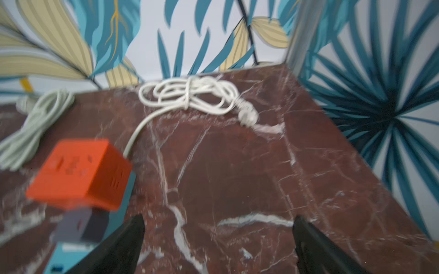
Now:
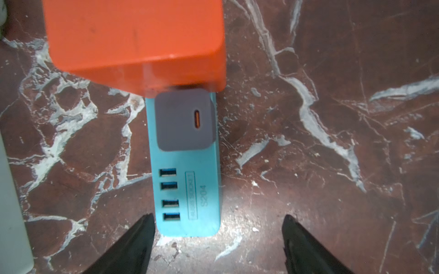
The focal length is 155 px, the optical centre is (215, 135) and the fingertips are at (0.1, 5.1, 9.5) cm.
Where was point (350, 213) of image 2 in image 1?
out of view
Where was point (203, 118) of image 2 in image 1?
[82, 224]
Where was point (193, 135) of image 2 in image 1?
[72, 234]
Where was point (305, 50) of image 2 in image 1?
[183, 190]
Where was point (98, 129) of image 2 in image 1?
[34, 233]
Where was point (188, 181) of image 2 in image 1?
out of view
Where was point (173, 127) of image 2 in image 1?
[64, 229]
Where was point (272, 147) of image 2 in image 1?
[151, 258]
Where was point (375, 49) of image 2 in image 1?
[220, 193]
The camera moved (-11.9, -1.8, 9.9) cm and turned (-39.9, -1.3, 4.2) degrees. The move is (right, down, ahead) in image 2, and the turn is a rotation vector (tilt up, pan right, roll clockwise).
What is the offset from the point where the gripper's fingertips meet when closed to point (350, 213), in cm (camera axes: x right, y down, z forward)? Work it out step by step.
Same point in image 1: out of view, so can't triangulate
Estimated depth ≈ 13.5 cm
Right of the camera ≈ 11.8 cm
Down from the camera ≈ 6.4 cm
From the fingertips = (right, down, depth) - fingertips = (11.8, 6.4, 13.5) - (0.1, 5.1, 9.5) = (11.7, 1.3, 4.0) cm
Would the fingertips close on that exact spot? no
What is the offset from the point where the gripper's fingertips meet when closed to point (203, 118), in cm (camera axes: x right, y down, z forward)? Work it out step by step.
Same point in image 1: (82, 224)
Lens distortion: small
With the camera's turn undone = (82, 224) rotated by (39.9, 1.3, -4.2) degrees = (107, 115)
Parallax in x = 107 - 203 = -96 px
Pixels from centre = 107 - 215 = -108 px
Depth = (focal length × move right - pixels from centre × move ahead) / parallax = (155 × (-11.9) - (-108) × 9.9) / (-96) = (-1844.5 - (-1069.2)) / (-96) = -775.3 / (-96) = 8.1 cm
Right of the camera = (x - centre x) × depth / focal length = (203 - 215) × 8.1 / 155 = -0.6 cm
Down from the camera = (y - centre y) × depth / focal length = (118 - 135) × 8.1 / 155 = -0.9 cm
From the fingertips = (right, down, depth) - fingertips = (-0.6, -0.9, 8.1) - (0.1, 5.1, 9.5) = (-0.7, -6.0, -1.4) cm
Would the fingertips close on that exact spot? no
